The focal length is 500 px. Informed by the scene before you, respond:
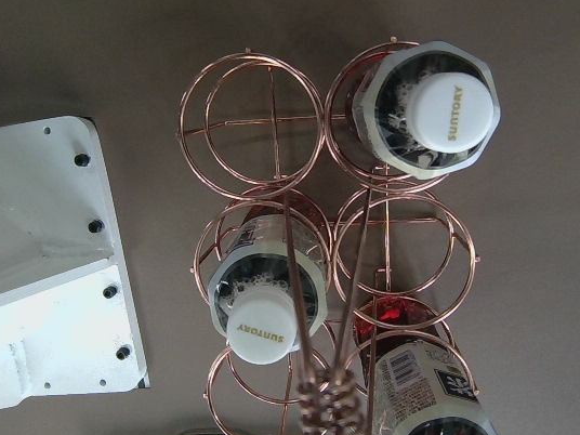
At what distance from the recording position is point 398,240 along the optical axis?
0.417 meters

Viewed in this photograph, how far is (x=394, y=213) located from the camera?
41.3 cm

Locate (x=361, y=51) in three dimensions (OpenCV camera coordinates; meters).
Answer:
(0.056, -0.130, 0.391)

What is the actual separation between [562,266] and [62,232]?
427 millimetres

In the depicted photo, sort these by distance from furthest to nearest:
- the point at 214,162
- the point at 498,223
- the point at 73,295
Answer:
the point at 73,295, the point at 214,162, the point at 498,223

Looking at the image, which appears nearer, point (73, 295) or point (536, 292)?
point (536, 292)

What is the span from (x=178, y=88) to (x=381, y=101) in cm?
24.6

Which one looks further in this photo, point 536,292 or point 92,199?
point 92,199

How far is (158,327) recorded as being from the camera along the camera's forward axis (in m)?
0.473

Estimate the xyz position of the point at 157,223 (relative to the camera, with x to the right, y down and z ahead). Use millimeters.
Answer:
(-118, 5, 452)

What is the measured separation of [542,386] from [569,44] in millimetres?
276

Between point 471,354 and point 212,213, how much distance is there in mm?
251

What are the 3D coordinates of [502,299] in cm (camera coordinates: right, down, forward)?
(17.5, 6.7, 41.1)

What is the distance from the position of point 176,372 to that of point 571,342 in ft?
1.138

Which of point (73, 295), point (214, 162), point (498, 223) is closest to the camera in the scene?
point (498, 223)

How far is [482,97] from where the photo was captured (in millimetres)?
193

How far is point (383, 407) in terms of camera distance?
1.036ft

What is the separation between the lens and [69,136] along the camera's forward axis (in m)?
0.439

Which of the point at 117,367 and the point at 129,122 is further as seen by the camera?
the point at 117,367

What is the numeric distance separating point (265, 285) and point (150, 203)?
25.2 centimetres

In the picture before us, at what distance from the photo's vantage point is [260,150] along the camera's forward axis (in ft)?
1.384

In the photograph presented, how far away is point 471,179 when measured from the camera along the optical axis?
39.6 cm

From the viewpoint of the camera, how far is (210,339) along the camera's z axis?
466mm
